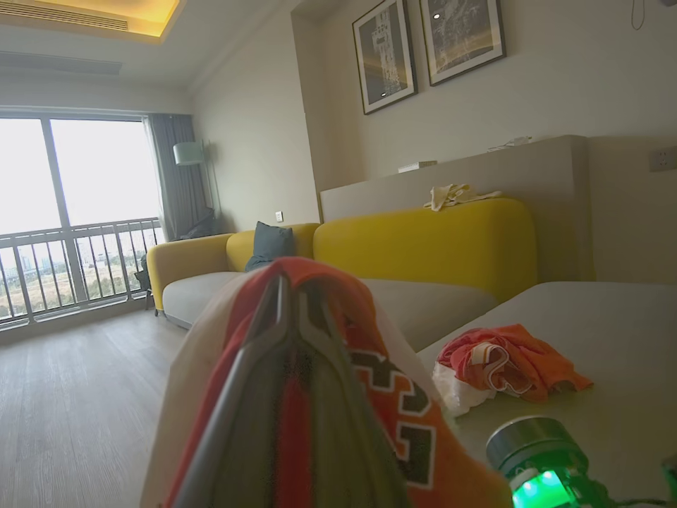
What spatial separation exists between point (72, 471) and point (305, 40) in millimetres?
2648

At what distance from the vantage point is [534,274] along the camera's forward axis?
1.475 m

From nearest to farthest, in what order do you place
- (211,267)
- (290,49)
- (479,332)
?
(479,332) → (290,49) → (211,267)

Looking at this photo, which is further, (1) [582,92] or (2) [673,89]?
(1) [582,92]

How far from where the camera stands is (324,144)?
245.2 cm

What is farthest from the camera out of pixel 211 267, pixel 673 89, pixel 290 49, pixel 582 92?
pixel 211 267

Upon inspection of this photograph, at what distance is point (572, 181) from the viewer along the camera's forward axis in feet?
4.524

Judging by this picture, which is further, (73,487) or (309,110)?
(309,110)

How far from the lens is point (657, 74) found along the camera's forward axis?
1.349 m

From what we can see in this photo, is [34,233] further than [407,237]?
Yes

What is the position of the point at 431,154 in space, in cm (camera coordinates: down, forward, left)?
(-57.9, 206.8, -53.5)

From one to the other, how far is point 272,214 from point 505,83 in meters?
1.823

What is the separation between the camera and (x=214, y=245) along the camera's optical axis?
2.801 meters

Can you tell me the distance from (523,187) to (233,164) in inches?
96.44

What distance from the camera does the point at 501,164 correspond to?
1539 millimetres

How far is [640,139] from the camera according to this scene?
142.5 centimetres

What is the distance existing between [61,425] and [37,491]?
446 millimetres

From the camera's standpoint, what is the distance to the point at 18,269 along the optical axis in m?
2.726

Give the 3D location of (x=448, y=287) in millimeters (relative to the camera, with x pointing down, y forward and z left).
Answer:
(128, 1386, -419)

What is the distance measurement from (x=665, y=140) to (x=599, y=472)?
1509mm

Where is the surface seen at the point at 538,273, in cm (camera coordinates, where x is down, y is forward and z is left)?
(8.0, 151.5, -82.3)

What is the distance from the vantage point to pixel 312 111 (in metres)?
2.387

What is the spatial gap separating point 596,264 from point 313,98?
190.2 centimetres
